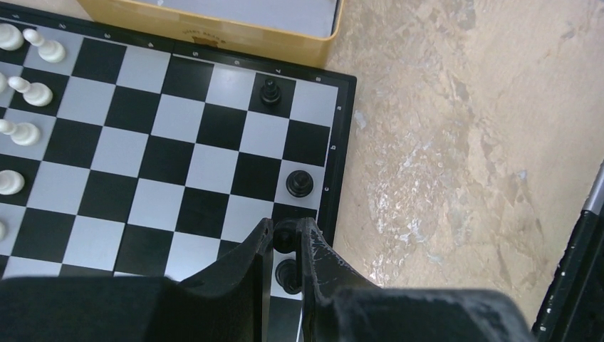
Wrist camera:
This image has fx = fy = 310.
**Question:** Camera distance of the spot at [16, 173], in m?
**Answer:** 0.198 m

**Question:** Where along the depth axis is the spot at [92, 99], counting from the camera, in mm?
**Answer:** 215 mm

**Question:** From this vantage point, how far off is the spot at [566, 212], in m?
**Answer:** 0.261 m

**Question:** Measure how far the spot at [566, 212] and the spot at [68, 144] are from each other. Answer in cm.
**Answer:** 39.6 cm

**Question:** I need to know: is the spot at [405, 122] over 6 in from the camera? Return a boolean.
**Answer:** True

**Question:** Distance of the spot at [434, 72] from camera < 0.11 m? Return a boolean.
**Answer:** False

